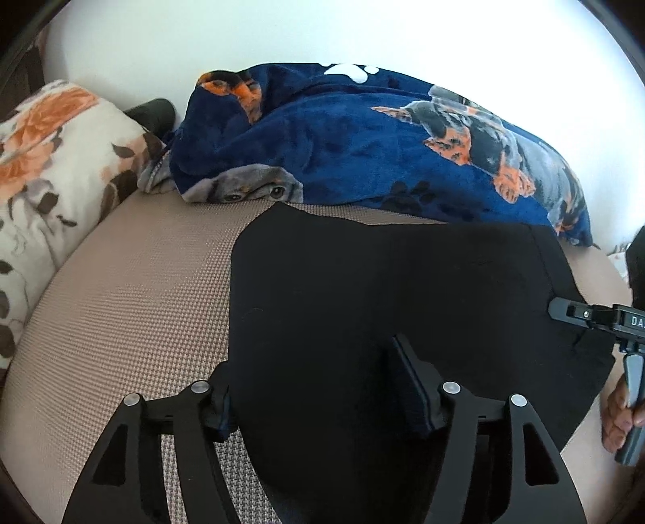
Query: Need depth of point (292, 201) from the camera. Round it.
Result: 26 centimetres
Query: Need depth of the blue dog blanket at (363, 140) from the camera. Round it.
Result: 22 centimetres
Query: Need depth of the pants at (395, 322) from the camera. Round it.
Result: 14 centimetres
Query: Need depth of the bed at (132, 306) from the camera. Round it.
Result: 15 centimetres
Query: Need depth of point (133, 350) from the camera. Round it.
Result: 13 centimetres
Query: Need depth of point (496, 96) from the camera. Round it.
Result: 27 centimetres
